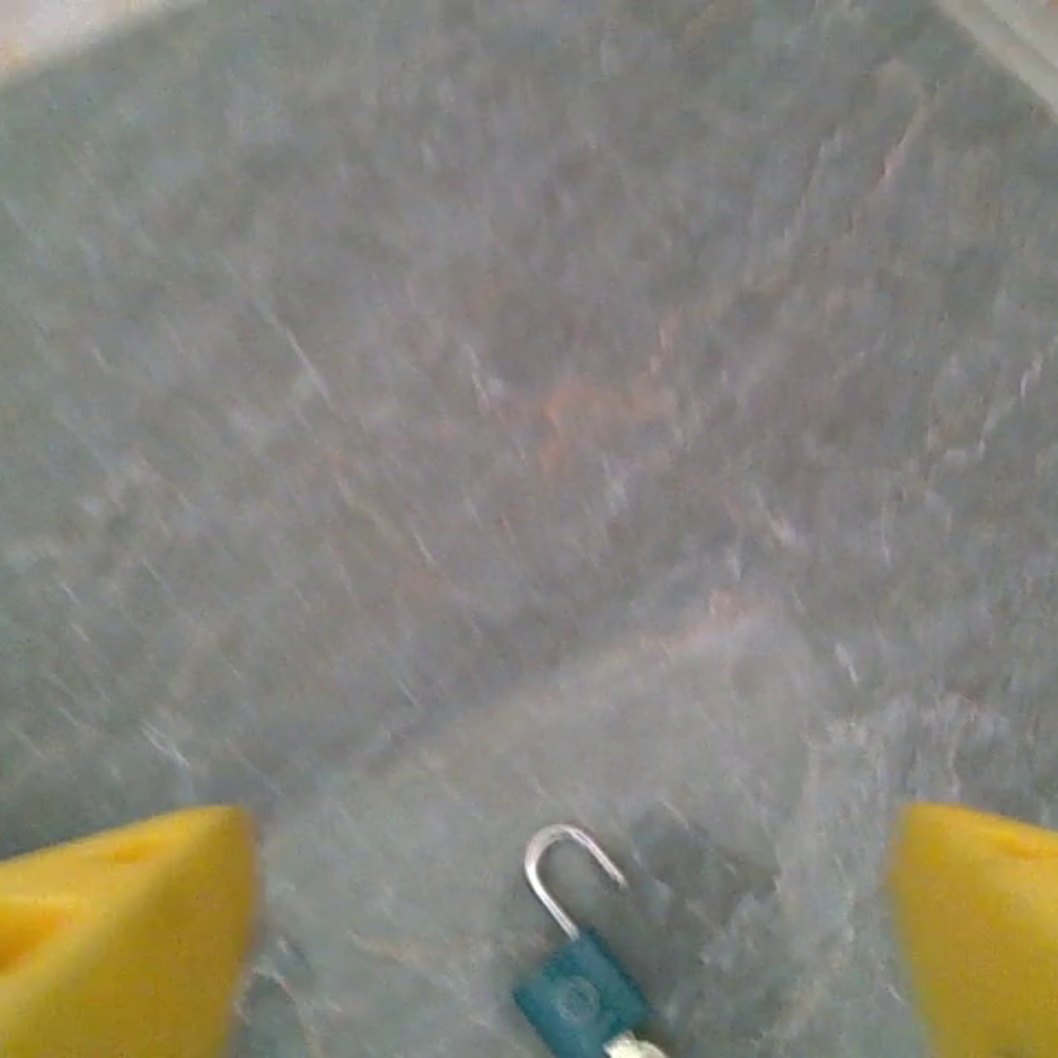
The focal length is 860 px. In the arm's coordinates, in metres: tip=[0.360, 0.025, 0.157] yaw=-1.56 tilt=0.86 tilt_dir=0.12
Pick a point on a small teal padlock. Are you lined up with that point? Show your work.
Small teal padlock: at (583, 1001)
Spot straight below the gripper: (641, 866)
Gap right in the image ≈ -0.013 m
Gap up in the image ≈ -0.030 m
Image right, in the arm's axes = (cos(yaw), sin(yaw)) = (cos(-1.56), sin(-1.56)) = (0.011, -1.000)
Image up, in the arm's axes = (-sin(yaw), cos(yaw)) = (1.000, 0.011)
Move = gap right × image right + gap up × image up = -0.013 × (0.011, -1.000) + (-0.030) × (1.000, 0.011) = (-0.030, 0.013) m
Goal = tip + move = (0.360, 0.025) + (-0.030, 0.013) = (0.330, 0.038) m
Length of the move = √((-0.030)² + 0.013²) = 0.033 m
Lined up (within 0.02 m)? 0.033 ≥ 0.02, so no
